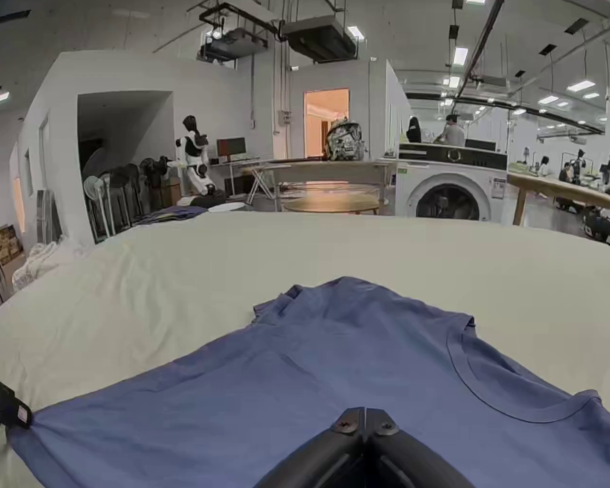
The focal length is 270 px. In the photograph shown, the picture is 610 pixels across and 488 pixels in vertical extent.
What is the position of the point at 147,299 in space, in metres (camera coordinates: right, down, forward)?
(-0.314, 0.092, 0.477)

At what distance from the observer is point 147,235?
0.924m

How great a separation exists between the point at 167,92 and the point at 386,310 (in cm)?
569.3

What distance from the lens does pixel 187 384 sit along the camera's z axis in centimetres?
27.4

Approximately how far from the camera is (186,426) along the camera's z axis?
8.66 inches

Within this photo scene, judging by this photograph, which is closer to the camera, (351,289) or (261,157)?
(351,289)

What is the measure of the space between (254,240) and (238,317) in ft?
1.199

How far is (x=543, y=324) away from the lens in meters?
0.279

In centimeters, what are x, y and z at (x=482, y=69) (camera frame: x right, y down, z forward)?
(477.6, -554.4, 589.9)

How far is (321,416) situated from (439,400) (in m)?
0.120

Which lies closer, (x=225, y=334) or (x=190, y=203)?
(x=225, y=334)

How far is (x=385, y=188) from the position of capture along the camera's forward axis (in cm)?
161.7

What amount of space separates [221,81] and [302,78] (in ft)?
6.381

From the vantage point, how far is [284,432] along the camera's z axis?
207mm

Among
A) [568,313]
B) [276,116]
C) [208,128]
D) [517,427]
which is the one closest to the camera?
[517,427]

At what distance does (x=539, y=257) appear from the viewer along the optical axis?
50.9 cm

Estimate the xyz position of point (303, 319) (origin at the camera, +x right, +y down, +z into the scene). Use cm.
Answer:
(-0.4, 10.1, 35.9)

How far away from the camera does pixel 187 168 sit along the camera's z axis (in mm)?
3777

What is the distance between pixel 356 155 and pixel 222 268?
4.232ft

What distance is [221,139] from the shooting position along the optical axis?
5.260m

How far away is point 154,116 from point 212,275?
223.99 inches

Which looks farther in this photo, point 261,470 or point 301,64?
point 301,64

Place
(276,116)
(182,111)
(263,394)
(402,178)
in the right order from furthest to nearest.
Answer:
(276,116) → (182,111) → (402,178) → (263,394)
